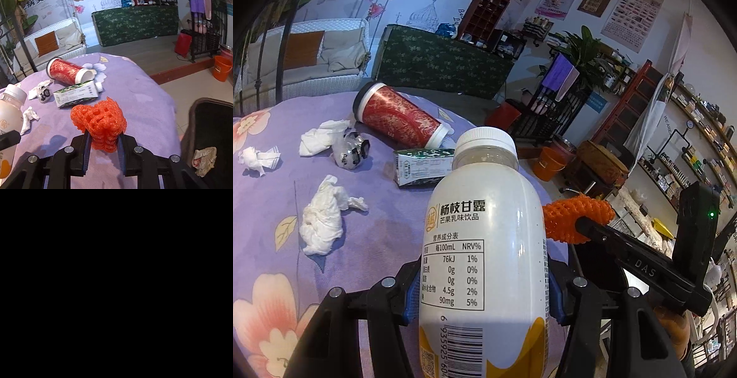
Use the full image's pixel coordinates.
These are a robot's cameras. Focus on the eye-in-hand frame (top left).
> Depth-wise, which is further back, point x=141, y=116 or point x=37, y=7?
Point x=37, y=7
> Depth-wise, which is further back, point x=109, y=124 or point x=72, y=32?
Point x=72, y=32
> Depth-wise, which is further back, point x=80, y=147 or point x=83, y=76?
Point x=83, y=76
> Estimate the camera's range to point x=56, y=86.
Approx. 41.6 centimeters
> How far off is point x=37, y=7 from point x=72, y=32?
Approx. 137.7 centimeters
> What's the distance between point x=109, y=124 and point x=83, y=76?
Approx. 28.0 centimeters
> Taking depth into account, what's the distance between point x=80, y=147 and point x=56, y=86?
Approx. 39.8 centimeters
